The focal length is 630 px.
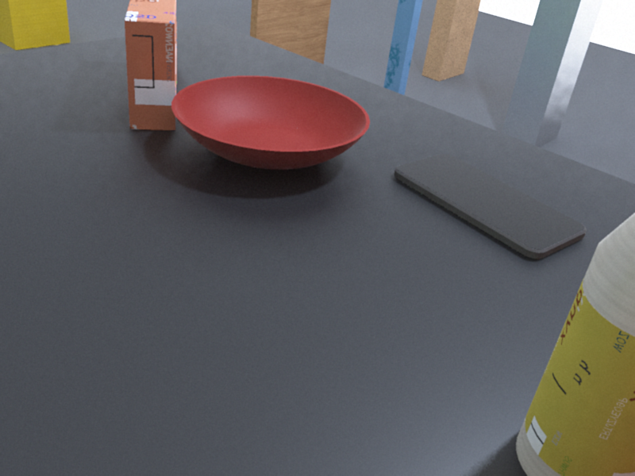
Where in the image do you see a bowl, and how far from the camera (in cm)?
(270,120), 59.0 cm

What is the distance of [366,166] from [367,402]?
27.2 centimetres

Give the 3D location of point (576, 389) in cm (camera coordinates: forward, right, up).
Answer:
(25.4, 10.4, -6.1)

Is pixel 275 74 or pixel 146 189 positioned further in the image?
pixel 275 74

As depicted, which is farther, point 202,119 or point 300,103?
point 300,103

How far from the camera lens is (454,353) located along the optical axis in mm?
353

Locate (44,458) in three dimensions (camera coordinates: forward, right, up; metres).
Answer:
(0.268, -0.115, -0.094)

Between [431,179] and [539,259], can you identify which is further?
[431,179]

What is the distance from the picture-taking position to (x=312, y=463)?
28.1cm

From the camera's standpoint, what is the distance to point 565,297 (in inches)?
16.19

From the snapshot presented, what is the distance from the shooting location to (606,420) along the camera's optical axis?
9.78 inches

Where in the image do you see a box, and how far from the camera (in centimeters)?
[151,63], 52.6 centimeters

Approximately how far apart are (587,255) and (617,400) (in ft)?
0.778

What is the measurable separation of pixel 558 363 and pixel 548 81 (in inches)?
100.49

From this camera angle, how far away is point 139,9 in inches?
21.04

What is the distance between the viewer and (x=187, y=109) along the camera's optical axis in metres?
0.541

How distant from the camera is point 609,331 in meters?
0.235

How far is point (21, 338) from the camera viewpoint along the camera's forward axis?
0.326m

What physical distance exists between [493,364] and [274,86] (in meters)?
0.358
